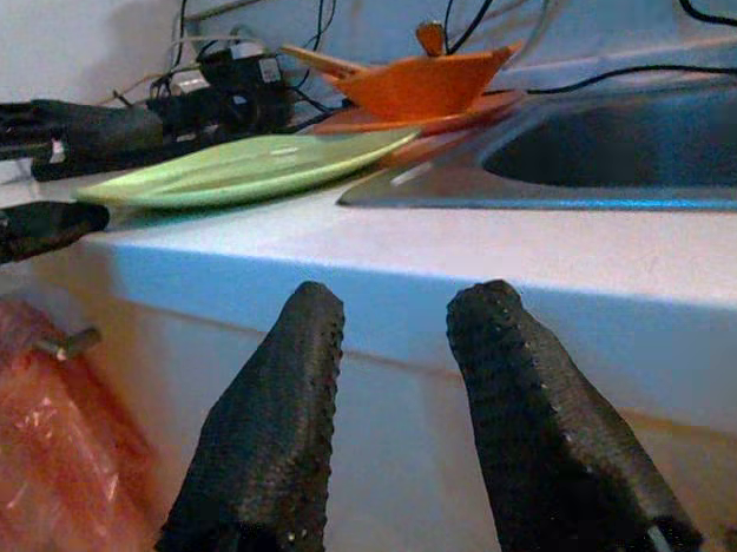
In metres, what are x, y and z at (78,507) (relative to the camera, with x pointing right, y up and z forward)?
(-0.217, -0.173, 0.356)

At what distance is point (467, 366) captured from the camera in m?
0.09

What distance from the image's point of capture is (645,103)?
0.46 metres

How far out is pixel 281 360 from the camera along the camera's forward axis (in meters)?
0.07

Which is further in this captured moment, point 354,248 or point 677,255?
point 354,248

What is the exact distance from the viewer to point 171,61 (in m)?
0.82

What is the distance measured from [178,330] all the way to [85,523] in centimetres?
20.8

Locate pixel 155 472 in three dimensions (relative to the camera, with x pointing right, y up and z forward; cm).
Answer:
(-18.2, -16.7, 40.5)

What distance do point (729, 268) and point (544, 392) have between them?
0.312 feet

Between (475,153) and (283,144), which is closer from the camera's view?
(475,153)

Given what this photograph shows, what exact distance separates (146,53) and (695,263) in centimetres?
90.2

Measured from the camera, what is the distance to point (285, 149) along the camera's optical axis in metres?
0.43

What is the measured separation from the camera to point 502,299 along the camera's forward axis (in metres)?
0.09

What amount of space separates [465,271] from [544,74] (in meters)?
0.52

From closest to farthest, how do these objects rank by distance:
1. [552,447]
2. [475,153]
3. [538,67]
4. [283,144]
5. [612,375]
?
[552,447]
[612,375]
[475,153]
[283,144]
[538,67]

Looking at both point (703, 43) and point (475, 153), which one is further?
point (703, 43)

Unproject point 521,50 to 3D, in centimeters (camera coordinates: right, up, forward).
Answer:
(19.0, 28.0, 58.0)

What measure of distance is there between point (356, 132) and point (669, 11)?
1.187 ft

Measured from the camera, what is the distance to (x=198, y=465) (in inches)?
2.48

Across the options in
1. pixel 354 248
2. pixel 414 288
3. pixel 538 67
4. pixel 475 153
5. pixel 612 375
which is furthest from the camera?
pixel 538 67

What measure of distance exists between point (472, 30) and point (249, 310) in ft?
1.56

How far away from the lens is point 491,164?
0.34 meters

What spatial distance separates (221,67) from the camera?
0.72 meters
